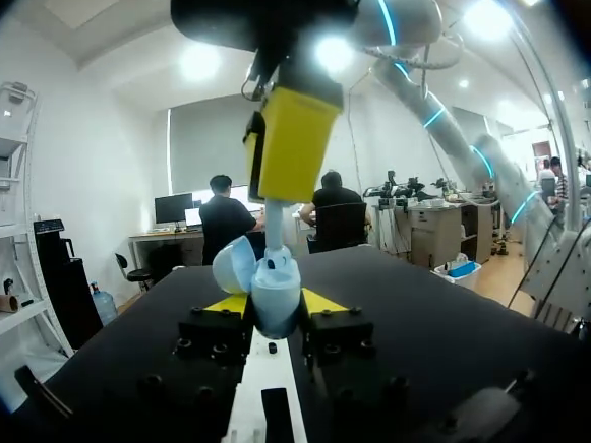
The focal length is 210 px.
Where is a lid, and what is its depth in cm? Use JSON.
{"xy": [236, 264], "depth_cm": 10.2}
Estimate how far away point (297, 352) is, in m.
0.225
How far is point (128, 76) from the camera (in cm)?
157.1
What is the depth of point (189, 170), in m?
2.677
